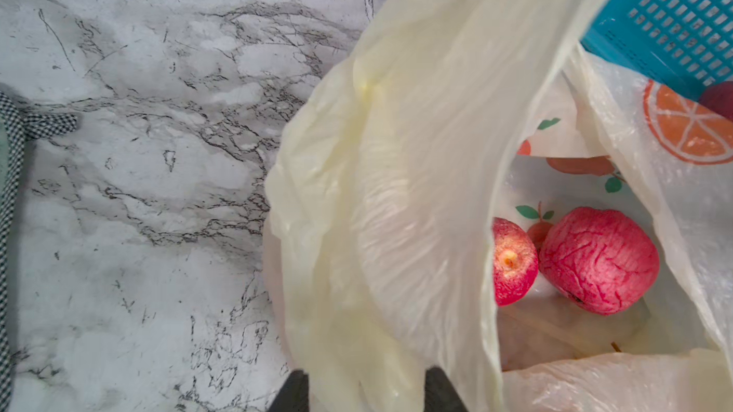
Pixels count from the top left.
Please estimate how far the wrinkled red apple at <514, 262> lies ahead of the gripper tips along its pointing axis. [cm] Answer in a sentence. Measured along the approach axis, the fingertips are short of the wrinkled red apple at <514, 262> by 10.7 centimetres.
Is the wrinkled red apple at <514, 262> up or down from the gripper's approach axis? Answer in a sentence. To aim directly at the wrinkled red apple at <514, 262>, the end effector must shift, in its own frame, down.
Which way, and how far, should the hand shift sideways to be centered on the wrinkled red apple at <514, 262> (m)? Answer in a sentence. I need to move sideways to line up with the wrinkled red apple at <514, 262>, and the move is 0.092 metres right.
